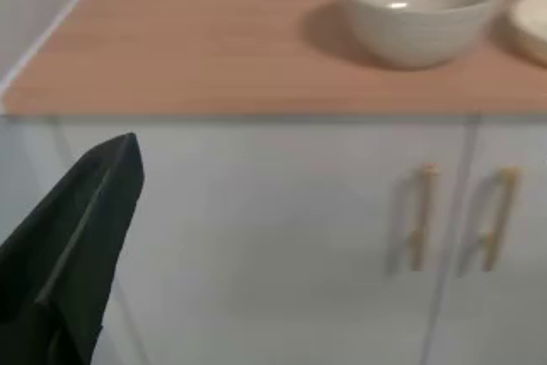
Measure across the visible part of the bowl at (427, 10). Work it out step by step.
Actual size ≈ 12.4 cm
Endpoints: (345, 10), (495, 10)
Apparent size = 495 - 345 = 150 px
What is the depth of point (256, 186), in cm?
56.7
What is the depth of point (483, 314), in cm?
71.5
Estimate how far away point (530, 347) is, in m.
0.763
